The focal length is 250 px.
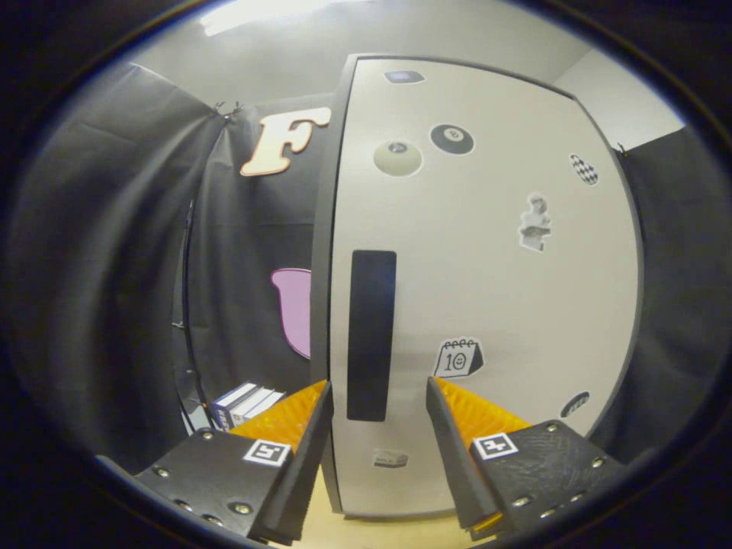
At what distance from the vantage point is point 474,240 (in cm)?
14.7

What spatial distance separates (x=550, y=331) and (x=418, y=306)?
0.343ft

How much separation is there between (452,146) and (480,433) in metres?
0.197

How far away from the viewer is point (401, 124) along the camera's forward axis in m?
0.153

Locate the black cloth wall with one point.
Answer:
(106, 267)

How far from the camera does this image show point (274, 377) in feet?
1.710

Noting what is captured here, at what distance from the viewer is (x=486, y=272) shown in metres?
0.145

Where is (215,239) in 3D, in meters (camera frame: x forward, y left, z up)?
(0.565, 0.395, 0.110)

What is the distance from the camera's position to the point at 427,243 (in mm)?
148

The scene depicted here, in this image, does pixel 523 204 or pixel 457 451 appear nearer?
pixel 457 451

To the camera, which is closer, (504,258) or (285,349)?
(504,258)

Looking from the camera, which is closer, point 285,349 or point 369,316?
point 369,316

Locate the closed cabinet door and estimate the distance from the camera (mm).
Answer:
(495, 305), 144 mm

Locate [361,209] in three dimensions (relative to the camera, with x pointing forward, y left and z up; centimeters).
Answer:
(15.0, 0.3, 4.6)

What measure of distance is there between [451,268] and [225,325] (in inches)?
23.27

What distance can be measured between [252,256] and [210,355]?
334 mm

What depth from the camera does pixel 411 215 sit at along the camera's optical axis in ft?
0.489

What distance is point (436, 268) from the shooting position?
147 mm

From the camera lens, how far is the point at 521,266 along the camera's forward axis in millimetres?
145
